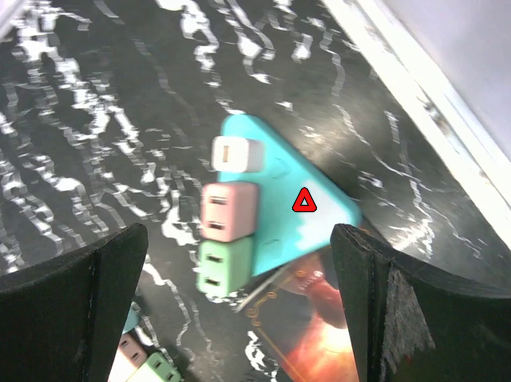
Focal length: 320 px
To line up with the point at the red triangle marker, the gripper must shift right.
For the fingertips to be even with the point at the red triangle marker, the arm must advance 0.067 metres.
